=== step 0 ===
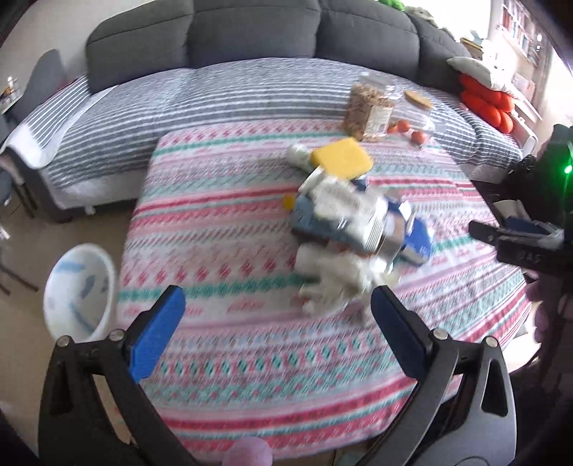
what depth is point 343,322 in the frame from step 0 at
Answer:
22.2 cm
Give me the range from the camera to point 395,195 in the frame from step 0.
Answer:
27.4 cm
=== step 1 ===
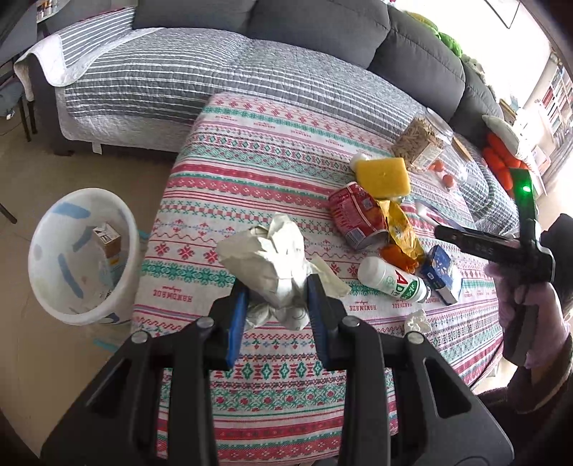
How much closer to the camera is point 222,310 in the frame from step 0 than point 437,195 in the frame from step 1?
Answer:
20.9 cm
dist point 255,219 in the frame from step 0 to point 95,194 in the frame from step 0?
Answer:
63.3 cm
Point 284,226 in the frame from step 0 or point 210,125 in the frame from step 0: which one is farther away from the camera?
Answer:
Point 210,125 in the frame from step 0
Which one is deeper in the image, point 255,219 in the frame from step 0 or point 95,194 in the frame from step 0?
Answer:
Point 95,194 in the frame from step 0
